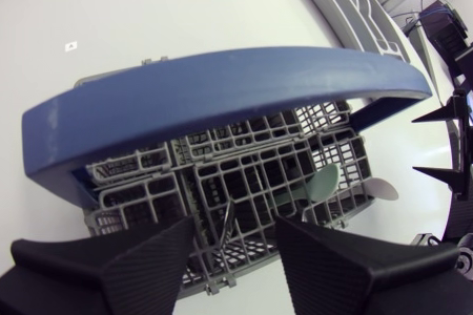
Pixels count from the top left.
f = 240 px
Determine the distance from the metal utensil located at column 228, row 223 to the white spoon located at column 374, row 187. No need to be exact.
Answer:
129 mm
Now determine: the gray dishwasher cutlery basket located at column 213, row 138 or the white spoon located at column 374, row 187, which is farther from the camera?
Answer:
the white spoon
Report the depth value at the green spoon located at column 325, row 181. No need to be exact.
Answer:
156 mm
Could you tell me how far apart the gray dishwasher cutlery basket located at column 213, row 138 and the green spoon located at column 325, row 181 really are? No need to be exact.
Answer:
81 mm
